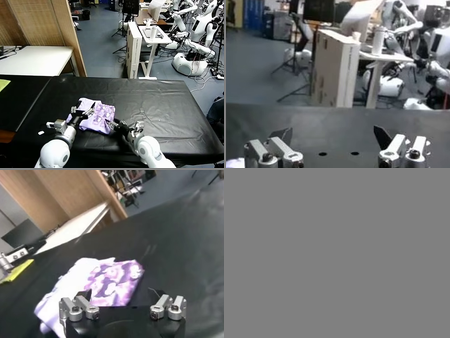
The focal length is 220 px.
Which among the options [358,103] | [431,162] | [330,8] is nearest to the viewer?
[431,162]

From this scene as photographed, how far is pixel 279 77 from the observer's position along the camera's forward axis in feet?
10.697

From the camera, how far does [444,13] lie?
1.982 meters

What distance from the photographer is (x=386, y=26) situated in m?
2.932

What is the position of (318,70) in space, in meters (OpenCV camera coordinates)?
(-0.165, -0.120, 1.853)

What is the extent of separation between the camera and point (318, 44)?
6.048 ft

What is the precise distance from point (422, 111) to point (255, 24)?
6.991 meters

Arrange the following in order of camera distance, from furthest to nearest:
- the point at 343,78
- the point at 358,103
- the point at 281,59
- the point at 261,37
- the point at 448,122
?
the point at 261,37, the point at 281,59, the point at 358,103, the point at 343,78, the point at 448,122

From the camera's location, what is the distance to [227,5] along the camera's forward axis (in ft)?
21.289

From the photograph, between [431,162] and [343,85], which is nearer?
[431,162]

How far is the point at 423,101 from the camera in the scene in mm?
2326

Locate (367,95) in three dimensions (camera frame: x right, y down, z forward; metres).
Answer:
(0.338, 0.132, 2.625)

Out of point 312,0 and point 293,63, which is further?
point 293,63

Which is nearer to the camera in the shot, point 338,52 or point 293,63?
point 338,52

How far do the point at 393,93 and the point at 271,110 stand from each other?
8.631 ft

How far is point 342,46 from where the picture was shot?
1.322 meters

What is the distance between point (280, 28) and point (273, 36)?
0.331 m

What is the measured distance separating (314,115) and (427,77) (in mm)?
1890

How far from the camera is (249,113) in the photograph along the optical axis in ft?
1.770

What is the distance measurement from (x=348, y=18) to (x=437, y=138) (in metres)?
2.482

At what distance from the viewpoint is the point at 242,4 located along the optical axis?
257.62 inches

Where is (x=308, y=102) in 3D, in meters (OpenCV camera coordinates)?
(-0.345, 0.209, 2.563)

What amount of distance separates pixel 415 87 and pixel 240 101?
2.640m
